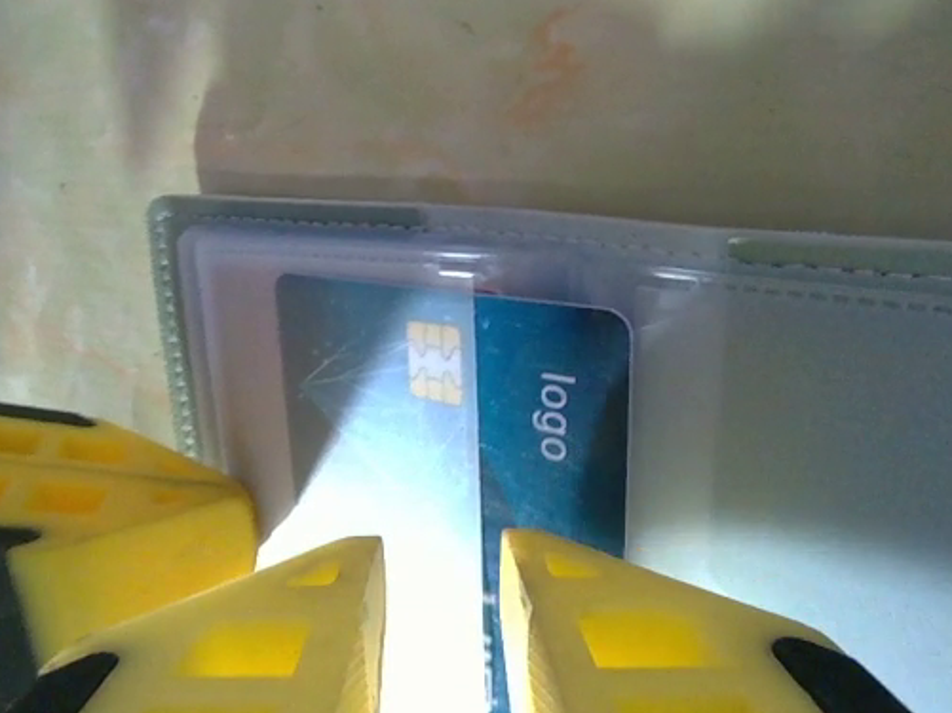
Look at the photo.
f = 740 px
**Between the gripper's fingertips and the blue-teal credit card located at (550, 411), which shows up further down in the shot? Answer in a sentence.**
The gripper's fingertips are further down in the shot.

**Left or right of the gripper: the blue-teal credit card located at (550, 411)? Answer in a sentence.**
To bring the tool in line with the blue-teal credit card located at (550, 411), nudge it right.

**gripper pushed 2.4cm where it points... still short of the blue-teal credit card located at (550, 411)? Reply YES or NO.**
NO

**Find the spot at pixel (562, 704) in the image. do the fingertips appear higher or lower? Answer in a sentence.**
The fingertips are higher in the image.

